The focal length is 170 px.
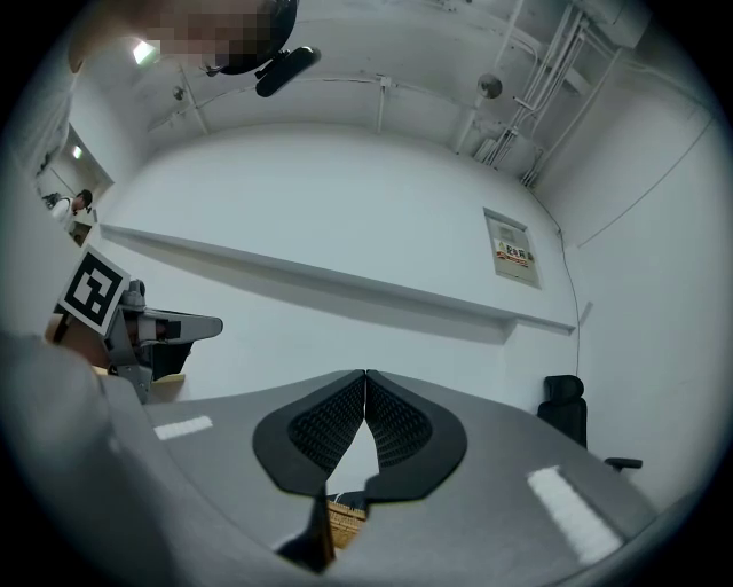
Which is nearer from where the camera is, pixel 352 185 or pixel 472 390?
pixel 472 390

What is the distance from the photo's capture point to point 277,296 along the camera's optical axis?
829 mm

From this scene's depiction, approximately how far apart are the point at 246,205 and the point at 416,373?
4.220ft

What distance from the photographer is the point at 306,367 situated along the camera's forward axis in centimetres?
72.4

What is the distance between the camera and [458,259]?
0.818 m

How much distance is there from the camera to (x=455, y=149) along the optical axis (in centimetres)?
126.7

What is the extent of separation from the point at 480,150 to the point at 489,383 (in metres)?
1.929

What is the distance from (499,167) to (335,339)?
2.181m

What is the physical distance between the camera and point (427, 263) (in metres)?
0.789

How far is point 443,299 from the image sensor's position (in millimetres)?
786

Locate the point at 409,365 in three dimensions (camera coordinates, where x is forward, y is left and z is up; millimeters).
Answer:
(772, -206, -371)

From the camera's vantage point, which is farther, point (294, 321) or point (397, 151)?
point (397, 151)

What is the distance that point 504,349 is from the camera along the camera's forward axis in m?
0.821

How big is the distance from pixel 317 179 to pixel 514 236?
1419mm

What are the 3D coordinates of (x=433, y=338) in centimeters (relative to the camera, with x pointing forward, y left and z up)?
(82.9, -34.3, -26.1)

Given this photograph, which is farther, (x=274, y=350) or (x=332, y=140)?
(x=332, y=140)

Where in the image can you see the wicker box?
(340, 526)

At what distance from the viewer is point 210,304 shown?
0.767 meters
